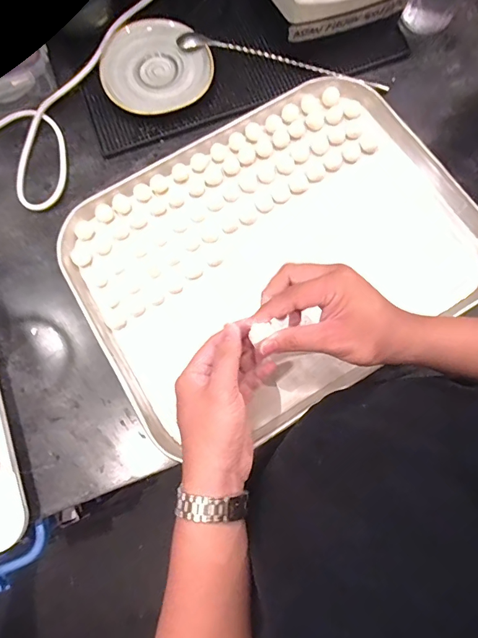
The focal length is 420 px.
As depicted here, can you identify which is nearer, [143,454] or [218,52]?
[143,454]

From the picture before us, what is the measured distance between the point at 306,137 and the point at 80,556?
1.326m

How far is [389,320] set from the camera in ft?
1.169

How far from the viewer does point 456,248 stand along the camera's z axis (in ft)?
1.678

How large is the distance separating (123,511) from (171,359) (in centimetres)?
99.0

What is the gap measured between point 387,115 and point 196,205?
0.275m

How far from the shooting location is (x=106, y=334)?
0.486 metres

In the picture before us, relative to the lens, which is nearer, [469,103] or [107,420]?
[107,420]

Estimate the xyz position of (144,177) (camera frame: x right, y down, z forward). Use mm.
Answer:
(-121, -181, 532)

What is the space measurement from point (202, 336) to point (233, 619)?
28.4 centimetres

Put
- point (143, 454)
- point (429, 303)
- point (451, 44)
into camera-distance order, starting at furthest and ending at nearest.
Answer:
point (451, 44)
point (429, 303)
point (143, 454)

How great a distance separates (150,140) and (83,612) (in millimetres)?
1342

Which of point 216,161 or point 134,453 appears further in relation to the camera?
point 216,161

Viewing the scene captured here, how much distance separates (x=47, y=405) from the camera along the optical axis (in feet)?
1.565

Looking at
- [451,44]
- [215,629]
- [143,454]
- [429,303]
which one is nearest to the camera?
[215,629]

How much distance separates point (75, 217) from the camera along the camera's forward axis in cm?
51.5

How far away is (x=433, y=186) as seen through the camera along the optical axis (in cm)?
52.2

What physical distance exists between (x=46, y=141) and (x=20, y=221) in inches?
4.64

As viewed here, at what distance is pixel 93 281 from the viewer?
1.677 ft

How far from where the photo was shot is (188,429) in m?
0.346

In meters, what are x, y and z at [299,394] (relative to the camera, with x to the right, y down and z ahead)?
(0.069, 0.086, 0.472)

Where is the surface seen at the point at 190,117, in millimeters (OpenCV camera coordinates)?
(-66, -273, 563)

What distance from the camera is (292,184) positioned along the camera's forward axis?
536mm
